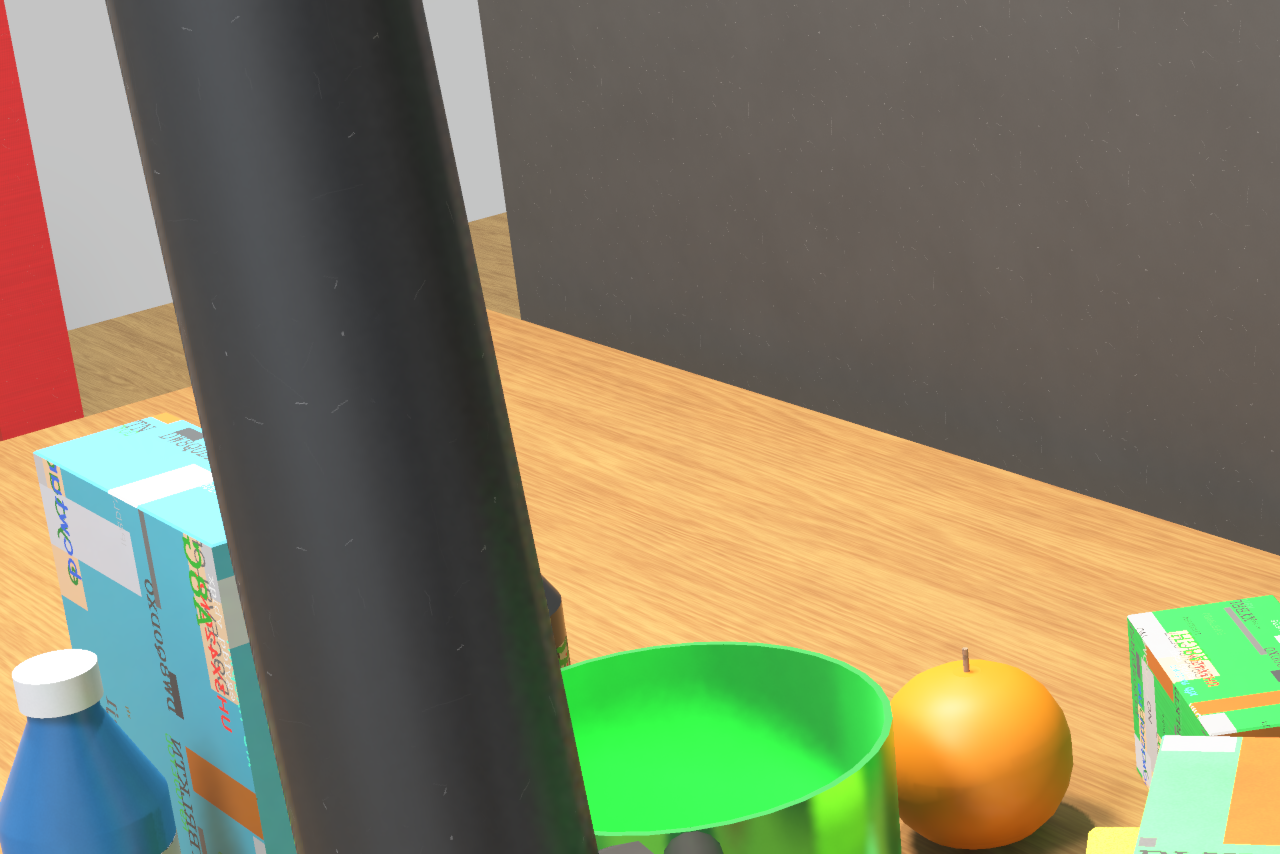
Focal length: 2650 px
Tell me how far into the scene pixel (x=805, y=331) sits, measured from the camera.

68 in

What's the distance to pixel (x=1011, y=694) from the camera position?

42 in

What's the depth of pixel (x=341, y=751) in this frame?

24 in

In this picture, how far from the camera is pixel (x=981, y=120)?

60 in

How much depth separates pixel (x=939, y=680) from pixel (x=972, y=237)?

19 in

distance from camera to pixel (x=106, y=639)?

42 in

